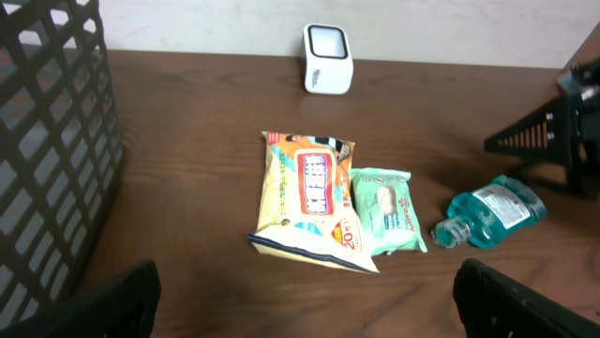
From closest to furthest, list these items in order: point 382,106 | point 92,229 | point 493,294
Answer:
point 493,294
point 92,229
point 382,106

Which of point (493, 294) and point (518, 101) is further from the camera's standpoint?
point (518, 101)

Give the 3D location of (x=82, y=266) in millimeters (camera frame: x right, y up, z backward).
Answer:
(-206, -90, -282)

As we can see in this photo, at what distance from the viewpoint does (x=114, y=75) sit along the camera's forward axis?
1.699ft

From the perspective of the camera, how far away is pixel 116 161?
1.147ft

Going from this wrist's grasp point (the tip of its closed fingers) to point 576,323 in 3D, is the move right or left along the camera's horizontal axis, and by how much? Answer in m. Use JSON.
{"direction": "right", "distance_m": 0.053}

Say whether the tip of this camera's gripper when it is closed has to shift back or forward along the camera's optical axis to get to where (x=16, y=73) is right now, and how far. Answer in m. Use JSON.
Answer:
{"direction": "forward", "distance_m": 0.069}

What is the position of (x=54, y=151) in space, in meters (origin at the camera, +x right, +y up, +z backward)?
(-0.173, 0.013, -0.210)

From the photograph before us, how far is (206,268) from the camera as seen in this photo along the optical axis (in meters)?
0.313

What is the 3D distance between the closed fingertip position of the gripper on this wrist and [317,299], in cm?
23.6

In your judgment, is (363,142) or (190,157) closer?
(190,157)

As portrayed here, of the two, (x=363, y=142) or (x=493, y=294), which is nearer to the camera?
(x=493, y=294)

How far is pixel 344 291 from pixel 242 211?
14.8 cm

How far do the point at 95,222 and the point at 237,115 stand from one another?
0.261m

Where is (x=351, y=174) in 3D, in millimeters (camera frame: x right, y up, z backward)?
(64, -6, -398)

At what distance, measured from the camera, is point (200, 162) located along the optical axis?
41.1 centimetres

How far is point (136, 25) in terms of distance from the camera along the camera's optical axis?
0.560m

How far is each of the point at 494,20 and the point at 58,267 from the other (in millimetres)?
916

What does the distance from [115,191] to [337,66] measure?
1.314ft

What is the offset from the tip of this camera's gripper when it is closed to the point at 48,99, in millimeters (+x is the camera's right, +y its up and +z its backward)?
(-164, 79, -100)

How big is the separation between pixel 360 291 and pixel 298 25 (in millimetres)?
528

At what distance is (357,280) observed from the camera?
332 millimetres

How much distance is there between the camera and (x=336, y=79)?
55.9 cm

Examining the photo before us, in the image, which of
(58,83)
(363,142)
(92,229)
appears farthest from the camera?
(363,142)

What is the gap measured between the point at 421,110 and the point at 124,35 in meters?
0.587

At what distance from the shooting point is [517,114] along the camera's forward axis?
65.5 centimetres

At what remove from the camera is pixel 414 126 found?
55.6 cm
